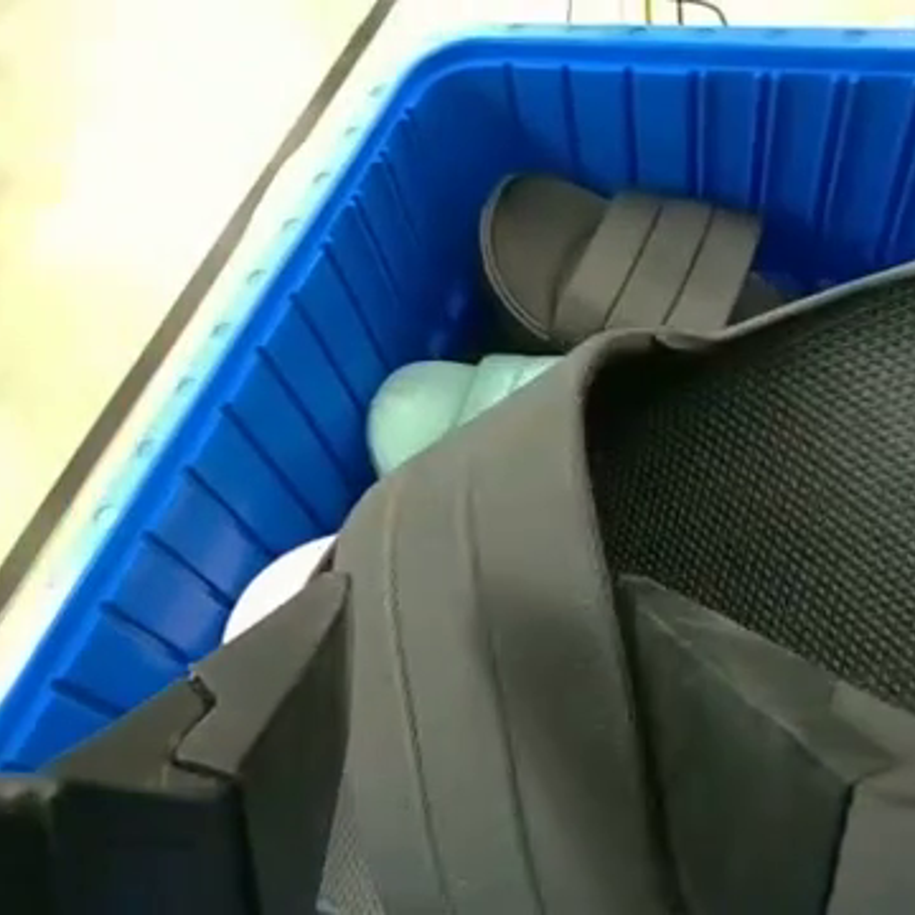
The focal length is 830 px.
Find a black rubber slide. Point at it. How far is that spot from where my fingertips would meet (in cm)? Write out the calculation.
Where the fingertips would meet: pixel (485, 609), depth: about 11.0 cm
Black rubber slide: pixel (631, 263), depth: about 40.9 cm
Forward = object depth - fingertip depth = 40.9 - 11.0 = 29.9 cm
Right of the fingertips: about 10.1 cm
Down from the fingertips: about -12.0 cm
Total distance = sqrt(forward^2 + right^2 + down^2) = sqrt(29.9^2 + 10.1^2 + (-12.0)^2) = 33.8 cm
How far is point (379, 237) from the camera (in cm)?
41.4
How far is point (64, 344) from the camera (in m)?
2.039
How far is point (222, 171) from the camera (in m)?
2.207
